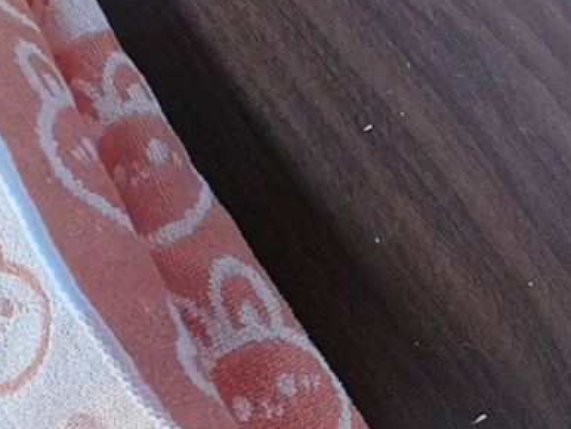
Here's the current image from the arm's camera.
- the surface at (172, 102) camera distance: 0.169 meters
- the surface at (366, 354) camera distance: 0.157 meters
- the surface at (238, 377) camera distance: 0.140 meters
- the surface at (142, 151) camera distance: 0.155 meters
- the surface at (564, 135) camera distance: 0.163 meters
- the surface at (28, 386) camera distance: 0.141 meters
